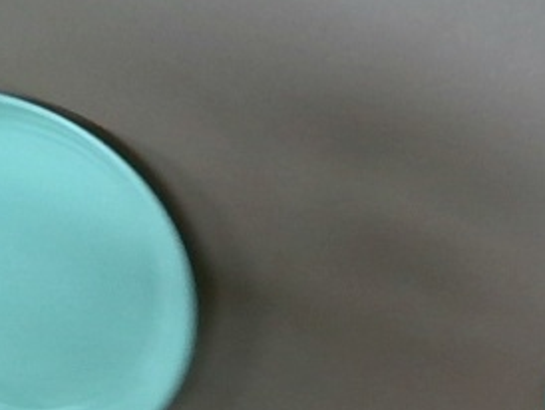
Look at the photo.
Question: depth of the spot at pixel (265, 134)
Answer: 37.3cm.

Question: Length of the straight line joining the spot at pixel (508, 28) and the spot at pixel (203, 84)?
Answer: 14.3cm.

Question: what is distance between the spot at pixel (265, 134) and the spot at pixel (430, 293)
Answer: 11.3cm.

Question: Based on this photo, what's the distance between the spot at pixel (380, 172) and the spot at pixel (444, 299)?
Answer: 7.3cm.

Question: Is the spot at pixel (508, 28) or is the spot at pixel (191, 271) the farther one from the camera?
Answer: The spot at pixel (191, 271).

